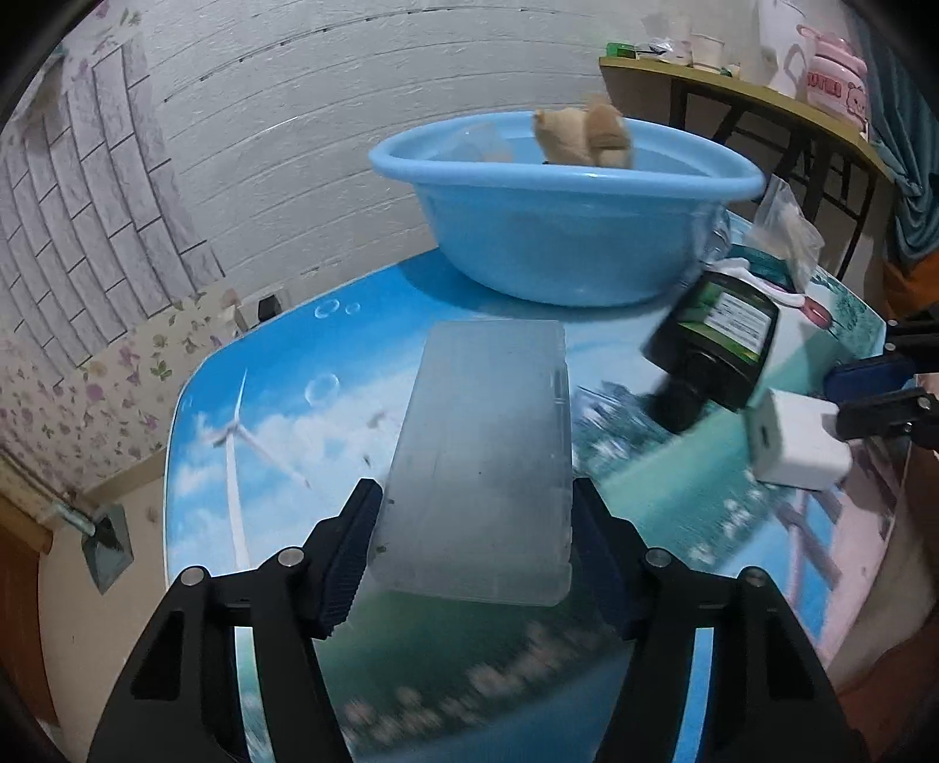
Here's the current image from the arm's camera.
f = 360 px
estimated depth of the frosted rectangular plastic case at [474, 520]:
10 cm
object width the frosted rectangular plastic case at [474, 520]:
6 cm
